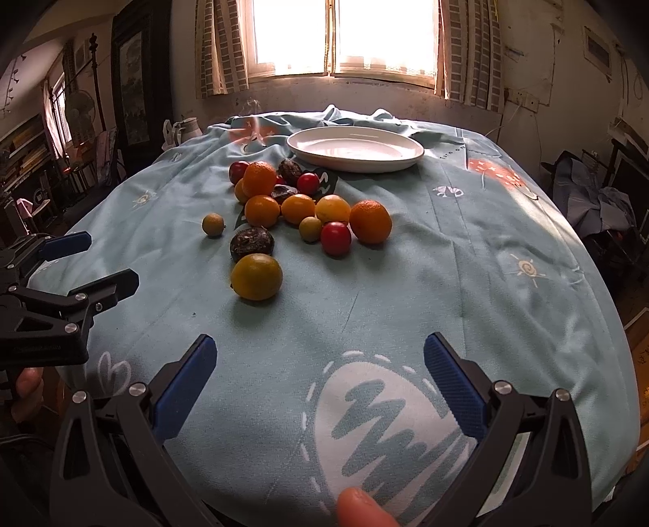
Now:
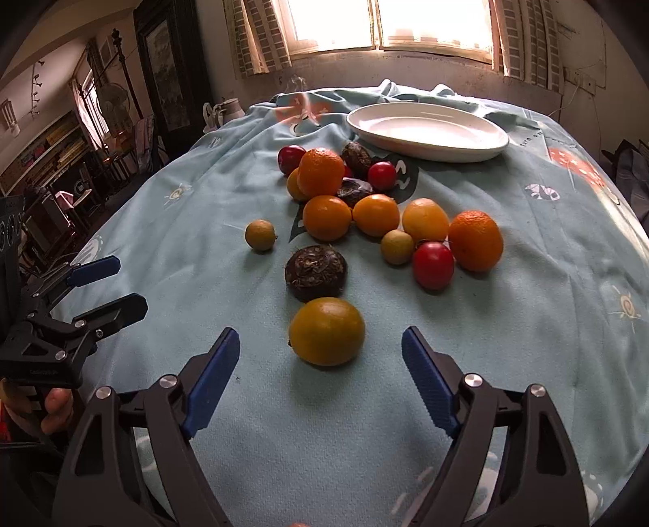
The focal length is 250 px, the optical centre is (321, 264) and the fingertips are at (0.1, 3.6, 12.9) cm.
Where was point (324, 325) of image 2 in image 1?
[253, 267]
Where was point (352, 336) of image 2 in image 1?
[272, 274]
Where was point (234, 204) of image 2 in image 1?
[192, 206]
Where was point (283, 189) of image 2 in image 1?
[231, 195]
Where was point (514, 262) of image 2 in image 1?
[405, 236]
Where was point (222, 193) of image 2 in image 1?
[183, 198]
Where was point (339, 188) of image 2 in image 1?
[272, 191]
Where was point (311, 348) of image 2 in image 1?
[245, 286]
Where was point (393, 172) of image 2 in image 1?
[316, 180]
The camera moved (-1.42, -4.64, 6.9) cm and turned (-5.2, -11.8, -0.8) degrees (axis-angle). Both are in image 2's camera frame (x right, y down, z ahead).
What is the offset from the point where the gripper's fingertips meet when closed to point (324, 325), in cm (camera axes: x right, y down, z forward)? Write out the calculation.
Match in image 1: (253, 267)
Lens distortion: small
Corrected for the turn = (253, 267) rotated by (5.2, 11.8, 0.8) degrees = (306, 244)
Disparity in y = 244 - 325 = -81 px
Pixels from centre = 244 - 264 = -20 px
Depth = (focal length * move down - pixels from centre * move ahead) / disparity = (250 * (-4.64) - (-20) * 6.9) / (-81) = (-1160 - (-138)) / (-81) = -1022 / (-81) = 12.6 cm
Right of the camera = (x - centre x) * depth / focal length = (324 - 321) * 12.6 / 250 = 0.2 cm
Down from the camera = (y - centre y) * depth / focal length = (325 - 264) * 12.6 / 250 = 3.1 cm
Offset = (right, down, depth) - fingertips = (0.2, 3.1, 12.6) - (0.1, 3.6, 12.9) = (0.1, -0.5, -0.3) cm
Between the fingers? yes
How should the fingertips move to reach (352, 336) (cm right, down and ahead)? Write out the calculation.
Match in image 1: (272, 274)
Lens distortion: small
Corrected for the turn = (272, 274) rotated by (5.2, 11.8, 0.8) degrees = (324, 251)
Disparity in y = 251 - 336 = -85 px
Pixels from centre = 251 - 264 = -13 px
Depth = (focal length * move down - pixels from centre * move ahead) / disparity = (250 * (-4.64) - (-13) * 6.9) / (-85) = (-1160 - (-89.7)) / (-85) = -1070.3 / (-85) = 12.6 cm
Right of the camera = (x - centre x) * depth / focal length = (352 - 321) * 12.6 / 250 = 1.6 cm
Down from the camera = (y - centre y) * depth / focal length = (336 - 264) * 12.6 / 250 = 3.6 cm
Offset = (right, down, depth) - fingertips = (1.6, 3.6, 12.6) - (0.1, 3.6, 12.9) = (1.5, 0.0, -0.3) cm
Between the fingers? yes
